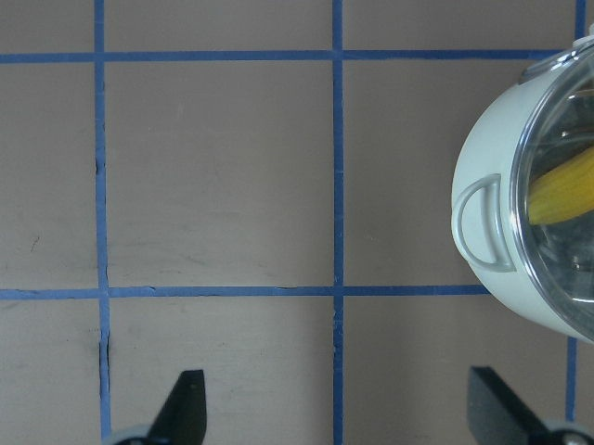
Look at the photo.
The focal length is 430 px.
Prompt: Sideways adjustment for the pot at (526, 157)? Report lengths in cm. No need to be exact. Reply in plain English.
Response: To line the gripper up with the pot, it needs to move 15 cm to the right.

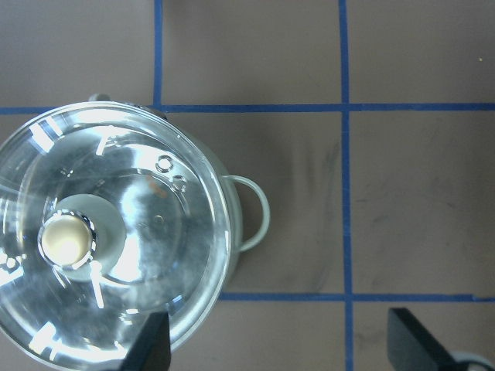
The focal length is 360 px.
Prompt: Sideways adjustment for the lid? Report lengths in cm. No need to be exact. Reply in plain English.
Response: To line the gripper up with the lid, it needs to move 12 cm to the left.

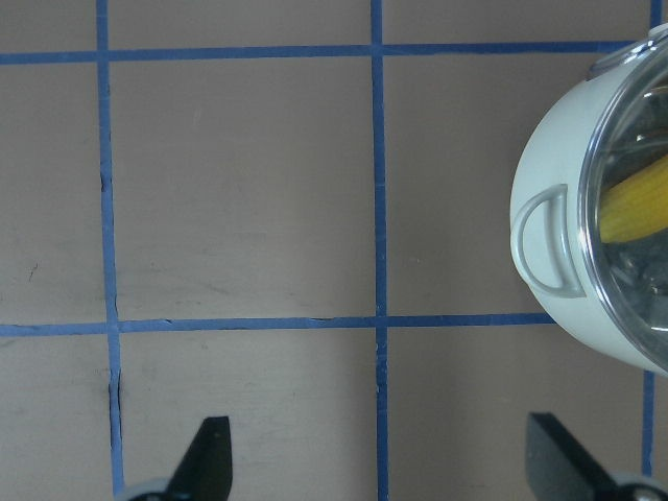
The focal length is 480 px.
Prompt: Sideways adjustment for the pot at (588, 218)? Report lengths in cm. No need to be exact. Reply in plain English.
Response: To line the gripper up with the pot, it needs to move 14 cm to the right.

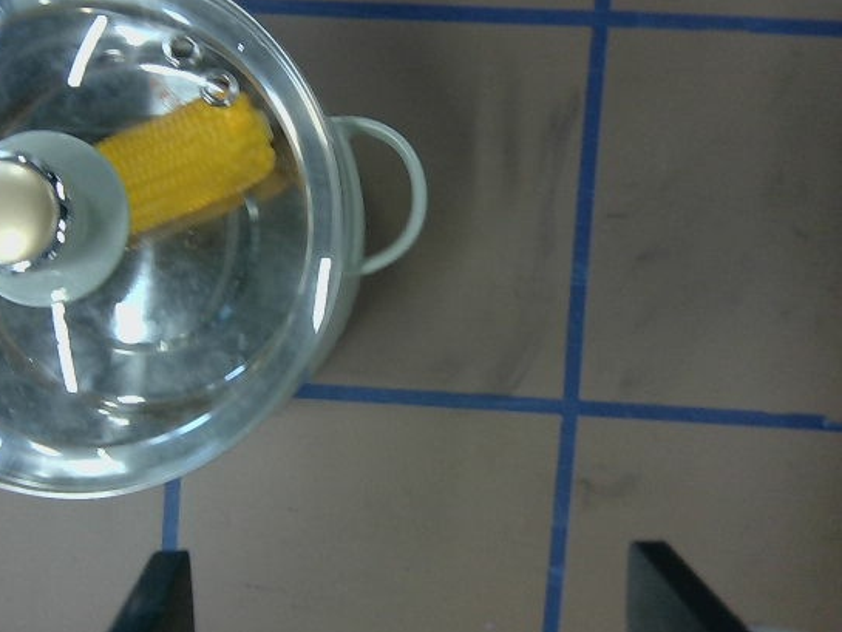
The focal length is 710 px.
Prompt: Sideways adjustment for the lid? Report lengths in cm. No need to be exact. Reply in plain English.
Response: To line the gripper up with the lid, it needs to move 17 cm to the left.

